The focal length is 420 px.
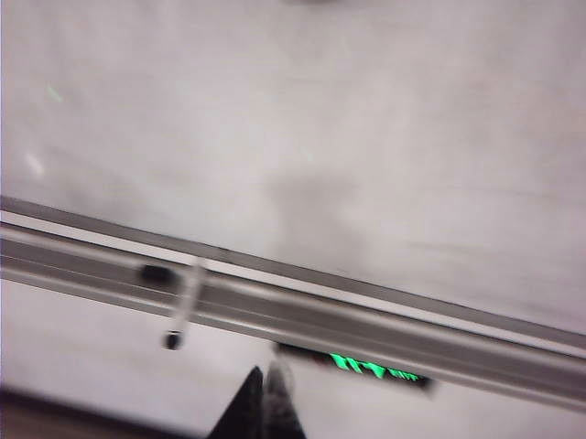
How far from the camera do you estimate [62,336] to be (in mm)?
1012

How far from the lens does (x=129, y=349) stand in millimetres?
1012

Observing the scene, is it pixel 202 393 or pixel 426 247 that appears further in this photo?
pixel 202 393

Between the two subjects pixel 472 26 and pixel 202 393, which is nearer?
pixel 472 26

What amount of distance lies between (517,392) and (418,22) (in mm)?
368

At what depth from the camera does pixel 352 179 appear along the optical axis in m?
0.396

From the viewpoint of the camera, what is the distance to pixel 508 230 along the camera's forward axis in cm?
40.6

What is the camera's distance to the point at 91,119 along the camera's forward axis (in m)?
0.397

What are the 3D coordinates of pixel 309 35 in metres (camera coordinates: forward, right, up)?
(0.327, 0.008, 0.143)

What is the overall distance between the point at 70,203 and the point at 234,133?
216 millimetres

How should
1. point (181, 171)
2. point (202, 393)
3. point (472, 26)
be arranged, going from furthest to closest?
point (202, 393), point (181, 171), point (472, 26)

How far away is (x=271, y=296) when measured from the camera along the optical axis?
0.458 m

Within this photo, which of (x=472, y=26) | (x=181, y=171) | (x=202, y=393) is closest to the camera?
(x=472, y=26)

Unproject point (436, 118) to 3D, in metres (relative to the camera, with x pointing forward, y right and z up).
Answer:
(0.352, 0.116, 0.084)

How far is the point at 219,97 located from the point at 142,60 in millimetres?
70

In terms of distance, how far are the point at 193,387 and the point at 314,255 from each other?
77.7cm

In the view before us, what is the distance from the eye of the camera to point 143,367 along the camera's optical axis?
104.5 cm

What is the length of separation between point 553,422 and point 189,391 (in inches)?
34.43

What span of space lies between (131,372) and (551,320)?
0.967 meters

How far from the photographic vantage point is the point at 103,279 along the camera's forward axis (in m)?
0.443

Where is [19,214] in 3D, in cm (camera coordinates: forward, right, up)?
(47.0, -31.3, 0.4)

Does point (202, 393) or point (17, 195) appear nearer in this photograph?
point (17, 195)

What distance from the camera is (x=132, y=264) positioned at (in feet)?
1.535
